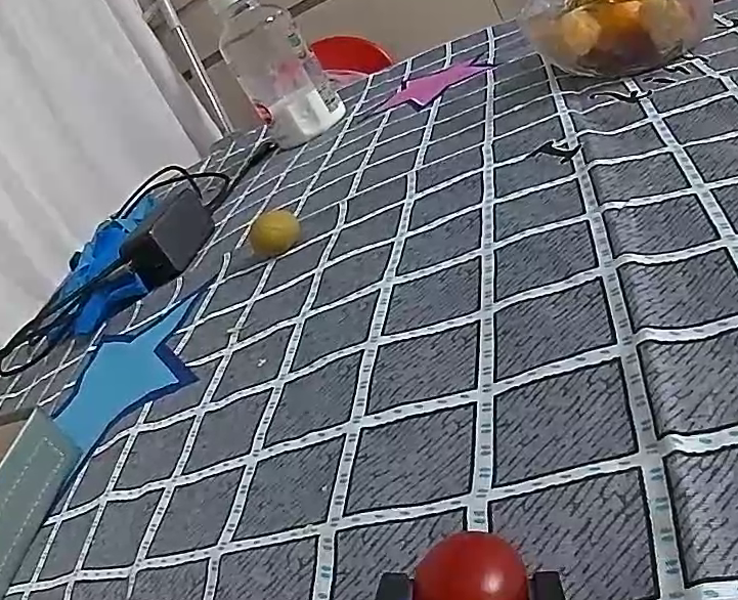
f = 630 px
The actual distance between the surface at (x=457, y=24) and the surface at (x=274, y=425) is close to 1.51 m.
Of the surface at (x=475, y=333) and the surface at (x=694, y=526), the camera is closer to the surface at (x=694, y=526).
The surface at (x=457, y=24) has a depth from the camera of 1.50 m.
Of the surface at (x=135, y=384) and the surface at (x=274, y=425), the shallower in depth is the surface at (x=274, y=425).
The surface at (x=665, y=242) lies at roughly 0.19 m from the camera.
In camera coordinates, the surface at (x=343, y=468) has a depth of 0.18 m.
